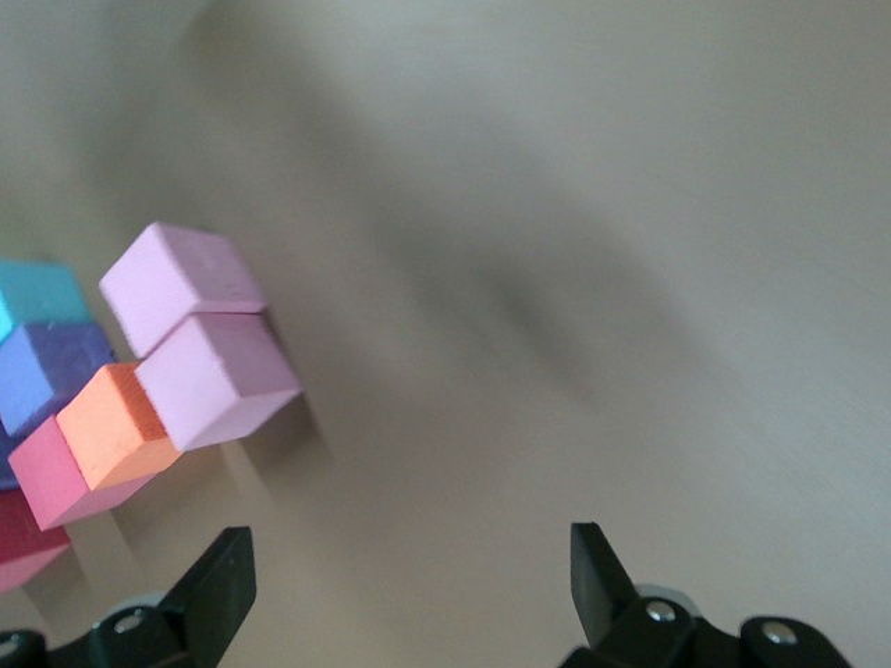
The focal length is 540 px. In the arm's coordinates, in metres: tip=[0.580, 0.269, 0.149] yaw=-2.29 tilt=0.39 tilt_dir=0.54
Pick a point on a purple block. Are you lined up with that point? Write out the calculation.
Purple block: pixel (48, 361)
Spot straight below the gripper: (526, 439)
Error right in the picture ≈ -0.329 m
Error up in the picture ≈ 0.044 m
Picture right, in the arm's axes = (cos(yaw), sin(yaw)) = (cos(-2.29), sin(-2.29)) = (-0.659, -0.752)
Picture up, in the arm's axes = (-sin(yaw), cos(yaw)) = (0.752, -0.659)
Move = error right * picture right + error up * picture up = -0.329 * (-0.659, -0.752) + 0.044 * (0.752, -0.659) = (0.250, 0.218) m
Target = tip + move = (0.580, 0.269) + (0.250, 0.218) = (0.830, 0.487) m
Distance to move = sqrt(0.250^2 + 0.218^2) = 0.332 m
Lined up (within 0.02 m)? 0.332 >= 0.02, so no
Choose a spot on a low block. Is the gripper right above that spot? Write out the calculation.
Low block: pixel (217, 379)
Spot straight below the gripper: (526, 439)
Error right in the picture ≈ -0.168 m
Error up in the picture ≈ 0.037 m
Picture right, in the arm's axes = (cos(yaw), sin(yaw)) = (cos(-2.29), sin(-2.29)) = (-0.659, -0.752)
Picture up, in the arm's axes = (-sin(yaw), cos(yaw)) = (0.752, -0.659)
Move = error right * picture right + error up * picture up = -0.168 * (-0.659, -0.752) + 0.037 * (0.752, -0.659) = (0.139, 0.102) m
Target = tip + move = (0.580, 0.269) + (0.139, 0.102) = (0.719, 0.371) m
Distance to move = sqrt(0.139^2 + 0.102^2) = 0.172 m
Lined up (within 0.02 m)? 0.172 >= 0.02, so no
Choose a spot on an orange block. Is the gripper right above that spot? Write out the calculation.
Orange block: pixel (113, 430)
Spot straight below the gripper: (526, 439)
Error right in the picture ≈ -0.254 m
Error up in the picture ≈ 0.001 m
Picture right, in the arm's axes = (cos(yaw), sin(yaw)) = (cos(-2.29), sin(-2.29)) = (-0.659, -0.752)
Picture up, in the arm's axes = (-sin(yaw), cos(yaw)) = (0.752, -0.659)
Move = error right * picture right + error up * picture up = -0.254 * (-0.659, -0.752) + 0.001 * (0.752, -0.659) = (0.168, 0.190) m
Target = tip + move = (0.580, 0.269) + (0.168, 0.190) = (0.748, 0.459) m
Distance to move = sqrt(0.168^2 + 0.190^2) = 0.254 m
Lined up (within 0.02 m)? 0.254 >= 0.02, so no
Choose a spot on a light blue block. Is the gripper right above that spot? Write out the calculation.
Light blue block: pixel (38, 292)
Spot straight below the gripper: (526, 439)
Error right in the picture ≈ -0.369 m
Error up in the picture ≈ 0.096 m
Picture right, in the arm's axes = (cos(yaw), sin(yaw)) = (cos(-2.29), sin(-2.29)) = (-0.659, -0.752)
Picture up, in the arm's axes = (-sin(yaw), cos(yaw)) = (0.752, -0.659)
Move = error right * picture right + error up * picture up = -0.369 * (-0.659, -0.752) + 0.096 * (0.752, -0.659) = (0.315, 0.214) m
Target = tip + move = (0.580, 0.269) + (0.315, 0.214) = (0.895, 0.483) m
Distance to move = sqrt(0.315^2 + 0.214^2) = 0.381 m
Lined up (within 0.02 m)? 0.381 >= 0.02, so no
